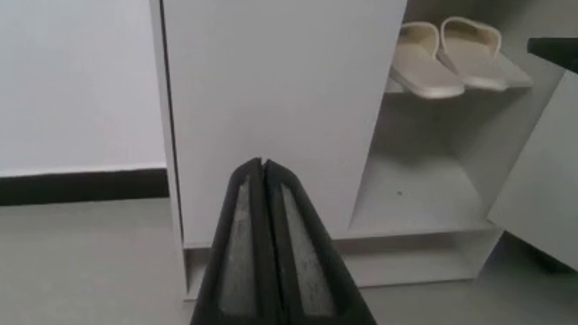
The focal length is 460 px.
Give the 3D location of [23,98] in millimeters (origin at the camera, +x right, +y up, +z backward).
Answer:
(-488, 119, -777)

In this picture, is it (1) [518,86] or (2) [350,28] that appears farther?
(1) [518,86]

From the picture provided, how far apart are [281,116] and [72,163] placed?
0.513 meters

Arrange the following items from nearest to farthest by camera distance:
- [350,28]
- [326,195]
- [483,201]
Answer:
[350,28]
[326,195]
[483,201]

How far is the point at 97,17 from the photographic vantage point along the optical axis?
2.413ft

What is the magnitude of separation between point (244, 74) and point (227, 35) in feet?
0.174

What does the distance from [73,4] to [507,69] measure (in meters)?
0.684

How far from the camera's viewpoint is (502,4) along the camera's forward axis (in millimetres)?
786

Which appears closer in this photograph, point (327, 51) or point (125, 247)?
point (327, 51)

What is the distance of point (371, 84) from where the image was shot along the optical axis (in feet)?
1.964

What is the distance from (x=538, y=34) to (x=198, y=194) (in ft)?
1.768

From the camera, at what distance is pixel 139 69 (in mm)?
800

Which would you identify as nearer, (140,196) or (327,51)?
(327,51)

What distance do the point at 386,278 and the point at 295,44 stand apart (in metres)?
0.529

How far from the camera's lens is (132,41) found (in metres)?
0.770

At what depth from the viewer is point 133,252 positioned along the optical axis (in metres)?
0.844

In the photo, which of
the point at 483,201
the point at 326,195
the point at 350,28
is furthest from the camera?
the point at 483,201

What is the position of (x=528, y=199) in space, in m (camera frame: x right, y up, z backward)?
(0.367, -0.060, -0.758)

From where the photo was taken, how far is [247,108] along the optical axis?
57.7 cm

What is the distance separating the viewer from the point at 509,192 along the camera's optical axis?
769mm

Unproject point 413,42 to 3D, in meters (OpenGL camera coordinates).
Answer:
(0.192, 0.190, -0.770)

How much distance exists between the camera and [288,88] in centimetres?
57.4

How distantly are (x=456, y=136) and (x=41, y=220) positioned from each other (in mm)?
837
